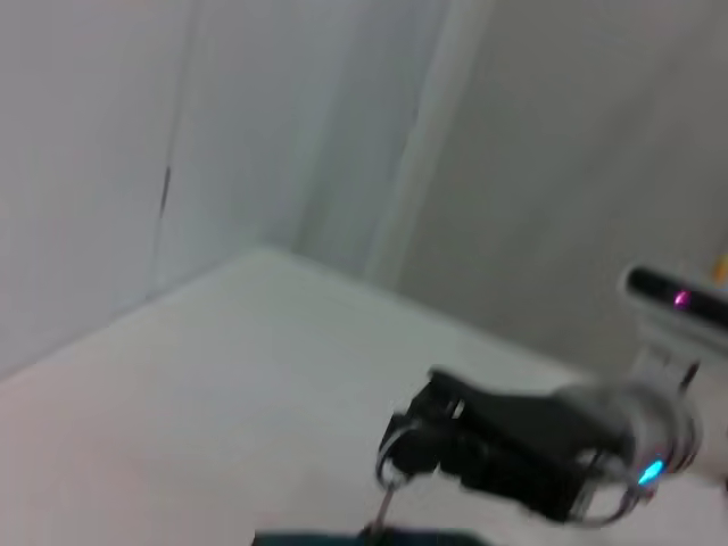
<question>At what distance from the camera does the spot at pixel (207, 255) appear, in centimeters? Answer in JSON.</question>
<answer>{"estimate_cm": 73.2}</answer>
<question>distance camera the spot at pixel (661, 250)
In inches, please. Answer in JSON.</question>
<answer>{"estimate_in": 56.3}</answer>
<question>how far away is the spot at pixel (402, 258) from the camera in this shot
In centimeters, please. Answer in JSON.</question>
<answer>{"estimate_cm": 151.0}</answer>
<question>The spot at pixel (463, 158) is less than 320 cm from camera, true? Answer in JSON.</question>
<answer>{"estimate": true}</answer>
